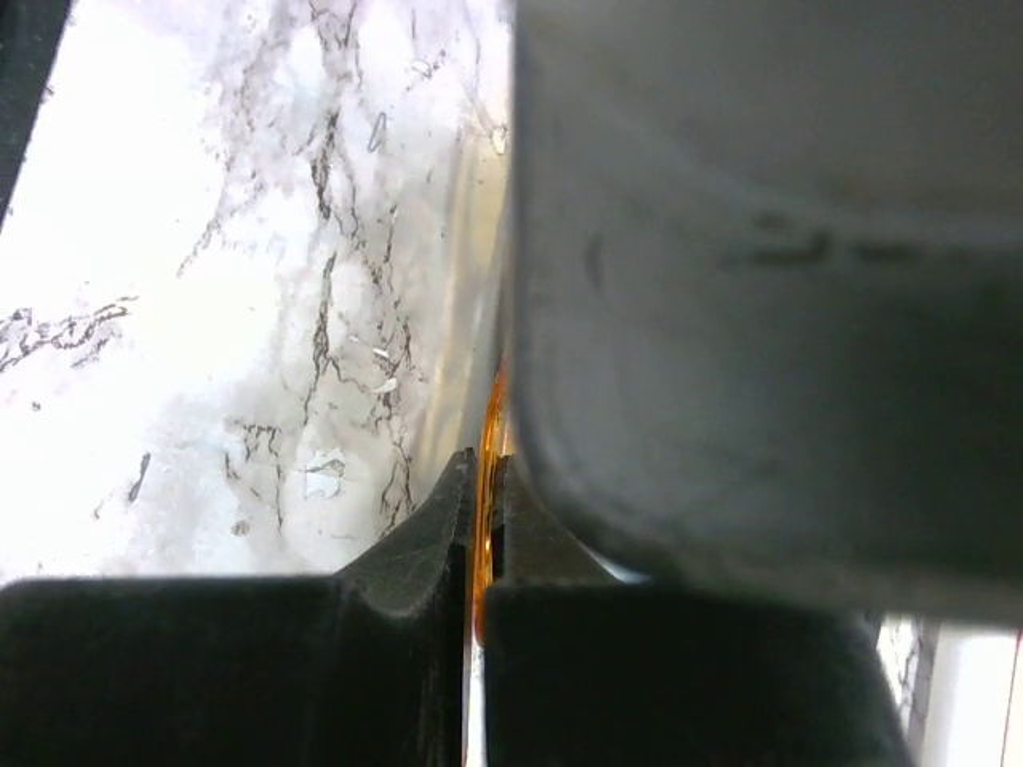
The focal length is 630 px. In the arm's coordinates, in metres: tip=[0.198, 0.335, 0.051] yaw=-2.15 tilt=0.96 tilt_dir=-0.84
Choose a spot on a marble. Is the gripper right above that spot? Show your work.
Marble: pixel (229, 256)
Going straight down, the gripper lands at: (451, 460)
Error right in the picture ≈ -0.061 m
Error up in the picture ≈ 0.056 m
Picture right, in the arm's axes = (cos(yaw), sin(yaw)) = (cos(-2.15), sin(-2.15)) = (-0.547, -0.837)
Picture up, in the arm's axes = (-sin(yaw), cos(yaw)) = (0.837, -0.547)
Move = error right * picture right + error up * picture up = -0.061 * (-0.547, -0.837) + 0.056 * (0.837, -0.547) = (0.080, 0.020) m
Target = tip + move = (0.198, 0.335) + (0.080, 0.020) = (0.278, 0.355) m
Length of the move = sqrt(0.080^2 + 0.020^2) = 0.082 m
Lined up (within 0.02 m)? 0.082 >= 0.02, so no
